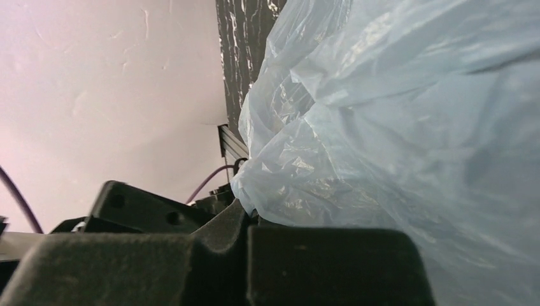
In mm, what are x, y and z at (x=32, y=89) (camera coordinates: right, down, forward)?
(-482, -134, 553)

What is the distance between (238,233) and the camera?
8.0 centimetres

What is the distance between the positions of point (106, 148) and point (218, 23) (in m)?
0.395

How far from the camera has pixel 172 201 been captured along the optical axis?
0.181 m

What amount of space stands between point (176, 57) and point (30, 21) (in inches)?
10.51

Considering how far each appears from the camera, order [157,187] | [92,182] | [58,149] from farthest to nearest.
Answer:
[157,187], [92,182], [58,149]

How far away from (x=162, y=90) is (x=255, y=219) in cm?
65.2

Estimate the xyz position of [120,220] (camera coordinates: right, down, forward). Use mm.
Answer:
(-86, 37, 158)

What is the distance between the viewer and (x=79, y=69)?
575 millimetres

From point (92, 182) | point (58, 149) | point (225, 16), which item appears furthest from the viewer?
point (92, 182)

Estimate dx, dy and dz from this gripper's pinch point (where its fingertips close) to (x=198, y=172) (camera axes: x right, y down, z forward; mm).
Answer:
(-200, 30, 646)

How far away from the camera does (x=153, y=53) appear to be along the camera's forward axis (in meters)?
0.627

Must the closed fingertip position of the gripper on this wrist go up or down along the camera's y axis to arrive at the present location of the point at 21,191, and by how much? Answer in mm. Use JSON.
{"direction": "down", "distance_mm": 62}

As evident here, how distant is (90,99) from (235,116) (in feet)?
1.054

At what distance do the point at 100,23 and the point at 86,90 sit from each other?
0.467 ft

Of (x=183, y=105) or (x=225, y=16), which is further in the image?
(x=183, y=105)

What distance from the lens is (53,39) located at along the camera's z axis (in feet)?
1.766

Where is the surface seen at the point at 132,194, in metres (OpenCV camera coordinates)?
(-0.082, 0.023, 0.163)

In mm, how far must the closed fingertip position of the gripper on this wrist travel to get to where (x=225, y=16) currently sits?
519

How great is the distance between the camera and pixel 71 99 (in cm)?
58.9

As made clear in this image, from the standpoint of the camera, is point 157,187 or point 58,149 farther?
point 157,187

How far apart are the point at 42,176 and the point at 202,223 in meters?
0.644

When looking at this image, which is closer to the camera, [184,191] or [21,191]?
[21,191]

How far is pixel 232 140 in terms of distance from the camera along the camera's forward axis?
2.363 ft

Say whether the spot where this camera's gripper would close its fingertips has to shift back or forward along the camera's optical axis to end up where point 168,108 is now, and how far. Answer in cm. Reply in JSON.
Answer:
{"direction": "forward", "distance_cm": 54.1}

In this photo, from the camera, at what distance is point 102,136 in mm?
644

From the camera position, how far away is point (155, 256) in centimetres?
3.2
